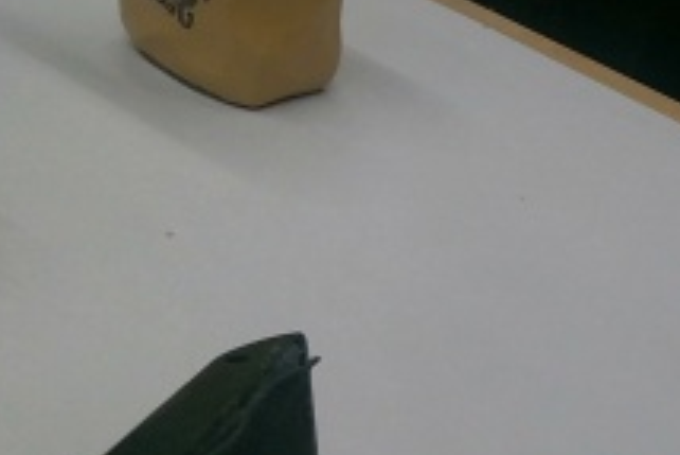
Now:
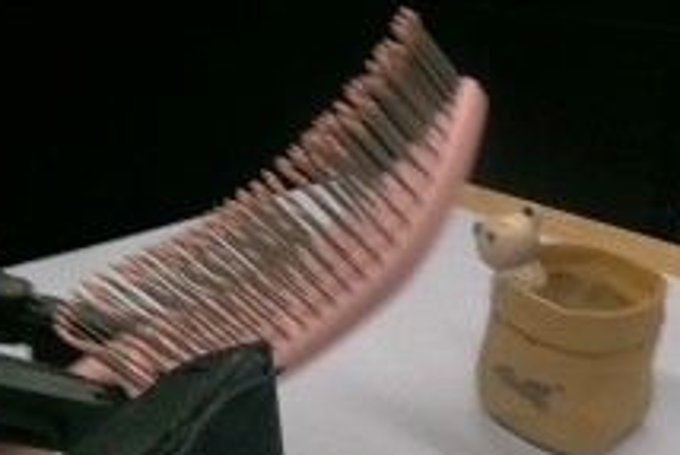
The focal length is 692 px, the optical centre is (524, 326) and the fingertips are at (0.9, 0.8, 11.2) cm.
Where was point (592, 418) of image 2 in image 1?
[249, 48]
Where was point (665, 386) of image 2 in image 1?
[367, 70]
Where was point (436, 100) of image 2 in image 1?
out of view
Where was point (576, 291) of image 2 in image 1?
out of view
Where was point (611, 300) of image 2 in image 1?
out of view
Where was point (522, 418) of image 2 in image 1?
[167, 42]
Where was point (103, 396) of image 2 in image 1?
out of view
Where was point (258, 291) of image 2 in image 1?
out of view
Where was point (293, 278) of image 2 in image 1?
out of view
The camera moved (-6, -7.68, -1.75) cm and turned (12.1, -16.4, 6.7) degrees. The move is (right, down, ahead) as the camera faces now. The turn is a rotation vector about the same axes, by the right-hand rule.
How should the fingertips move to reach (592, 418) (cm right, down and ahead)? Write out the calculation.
Same point in image 1: (249, 48)
Lens distortion: small
Corrected for the turn = (249, 48) rotated by (-12.1, 16.4, -6.7) degrees = (450, 239)
Shift in y = 239 - 418 = -179 px
Pixels from centre = 239 - 326 = -87 px
Depth = (focal length * move down - pixels from centre * move ahead) / shift = (692 * (-7.68) - (-87) * (-1.75)) / (-179) = (-5314.56 - 152.25) / (-179) = -5466.81 / (-179) = 30.5 cm
Right of the camera = (x - centre x) * depth / focal length = (592 - 524) * 30.5 / 692 = 3.0 cm
Down from the camera = (y - centre y) * depth / focal length = (418 - 326) * 30.5 / 692 = 4.1 cm
Offset = (right, down, depth) - fingertips = (3.0, 4.1, 30.5) - (0.9, 0.8, 11.2) = (2.1, 3.3, 19.3) cm
Between the fingers? no
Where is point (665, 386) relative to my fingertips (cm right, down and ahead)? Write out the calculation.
Same point in image 1: (367, 70)
Lens distortion: small
Corrected for the turn = (367, 70) rotated by (-12.1, 16.4, -6.7) degrees = (552, 238)
Shift in y = 238 - 386 = -148 px
Pixels from centre = 238 - 326 = -88 px
Depth = (focal length * move down - pixels from centre * move ahead) / shift = (692 * (-7.68) - (-88) * (-1.75)) / (-148) = (-5314.56 - 154) / (-148) = -5468.56 / (-148) = 36.9 cm
Right of the camera = (x - centre x) * depth / focal length = (665 - 524) * 36.9 / 692 = 7.5 cm
Down from the camera = (y - centre y) * depth / focal length = (386 - 326) * 36.9 / 692 = 3.2 cm
Offset = (right, down, depth) - fingertips = (7.5, 3.2, 36.9) - (0.9, 0.8, 11.2) = (6.6, 2.4, 25.7) cm
Between the fingers? no
